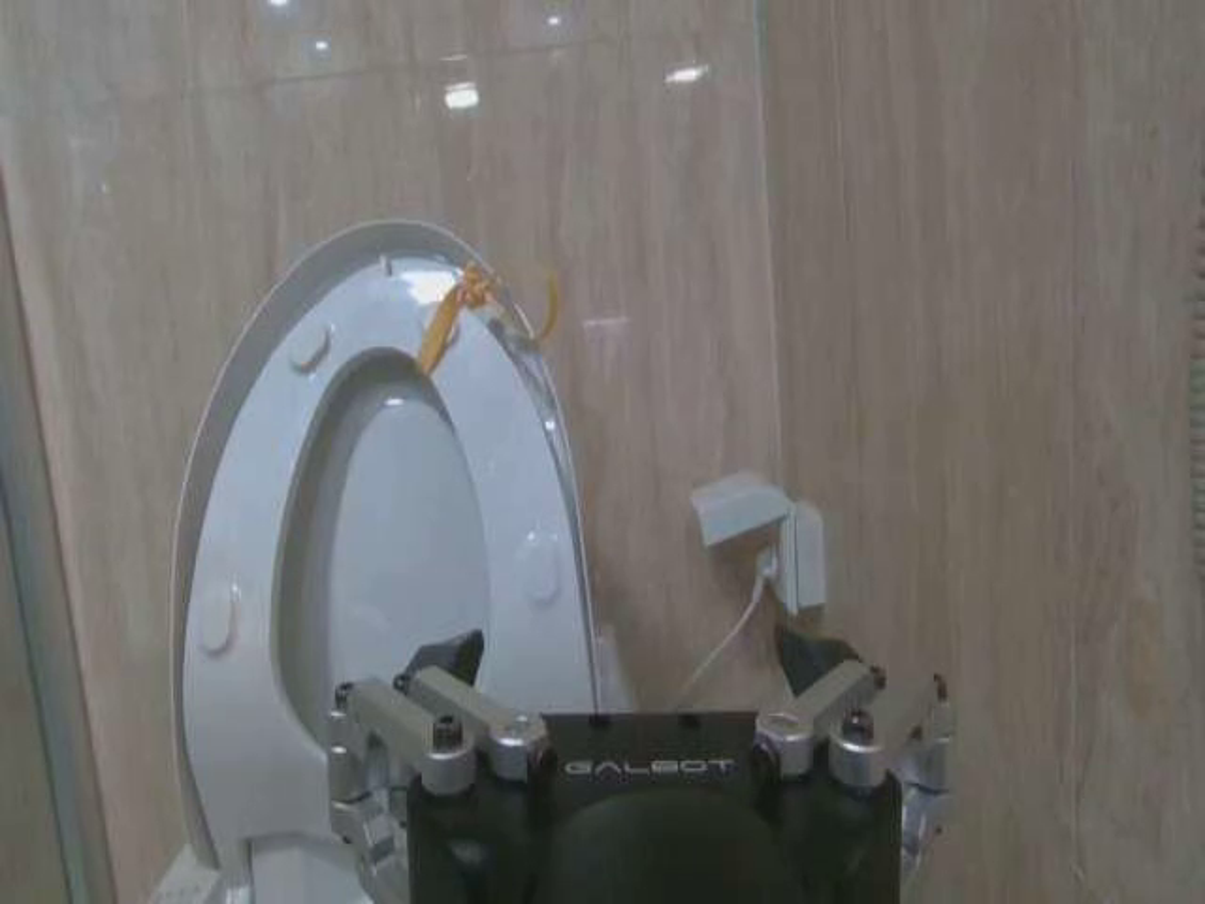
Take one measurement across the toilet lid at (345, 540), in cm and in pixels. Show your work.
True span ≈ 38.0 cm
Edges: (175, 560), (577, 513)
Span in the image = sqrt((577 - 175)^2 + (560 - 513)^2) = 405 px
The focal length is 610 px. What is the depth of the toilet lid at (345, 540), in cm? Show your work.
Depth = focal length * true span / span in the image = 610 * 38.0 / 405 = 57.2 cm
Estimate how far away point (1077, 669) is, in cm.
39.5
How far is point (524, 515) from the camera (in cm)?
56.0
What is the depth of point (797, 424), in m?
0.873
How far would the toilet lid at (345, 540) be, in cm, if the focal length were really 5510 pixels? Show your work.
Depth = focal length * true span / span in the image = 5510 * 38.0 / 405 = 517.0 cm
